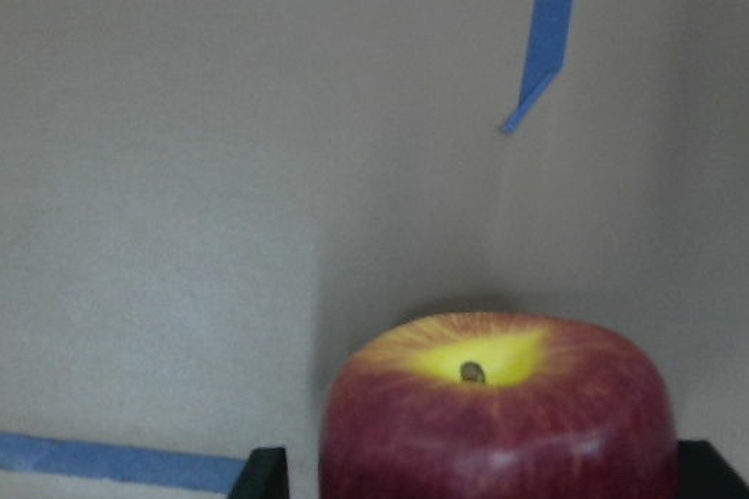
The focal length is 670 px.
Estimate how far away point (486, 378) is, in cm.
13.4
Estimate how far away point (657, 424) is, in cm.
13.4
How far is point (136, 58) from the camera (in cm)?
17.0
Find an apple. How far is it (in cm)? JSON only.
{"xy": [492, 440], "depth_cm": 11.7}
